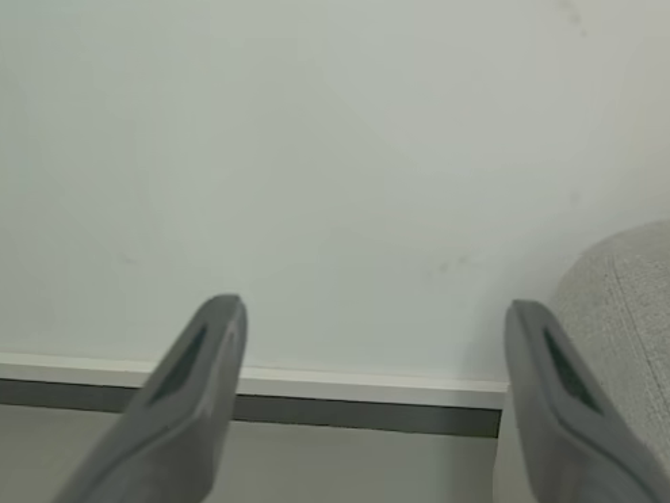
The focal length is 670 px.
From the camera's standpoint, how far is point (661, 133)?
485mm

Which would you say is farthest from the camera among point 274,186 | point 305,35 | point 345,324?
point 345,324

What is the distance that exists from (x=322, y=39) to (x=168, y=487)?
443 millimetres

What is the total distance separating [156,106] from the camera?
53.0cm

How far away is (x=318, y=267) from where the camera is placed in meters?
0.59

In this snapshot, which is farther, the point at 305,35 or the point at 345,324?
the point at 345,324

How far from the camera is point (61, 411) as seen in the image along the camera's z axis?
71.7cm

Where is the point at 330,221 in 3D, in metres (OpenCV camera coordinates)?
(-0.004, -0.026, 0.564)

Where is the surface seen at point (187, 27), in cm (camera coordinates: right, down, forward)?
(-10.8, -16.3, 49.5)

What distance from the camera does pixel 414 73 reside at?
48.8cm

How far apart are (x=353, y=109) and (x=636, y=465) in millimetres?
459

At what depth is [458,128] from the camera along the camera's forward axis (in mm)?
506

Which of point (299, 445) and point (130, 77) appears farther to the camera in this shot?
point (299, 445)

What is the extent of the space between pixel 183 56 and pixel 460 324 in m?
0.33

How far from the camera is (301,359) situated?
65.1 centimetres

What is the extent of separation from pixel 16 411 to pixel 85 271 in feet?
0.69

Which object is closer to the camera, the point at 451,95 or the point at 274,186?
the point at 451,95

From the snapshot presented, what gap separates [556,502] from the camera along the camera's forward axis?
7.9 centimetres

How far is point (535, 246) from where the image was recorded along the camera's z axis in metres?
0.55

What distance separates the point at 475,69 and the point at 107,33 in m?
0.27

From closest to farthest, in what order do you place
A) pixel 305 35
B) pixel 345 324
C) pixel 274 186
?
pixel 305 35
pixel 274 186
pixel 345 324

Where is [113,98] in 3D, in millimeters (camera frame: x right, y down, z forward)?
(-173, -119, 531)

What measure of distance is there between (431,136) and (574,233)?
148 mm
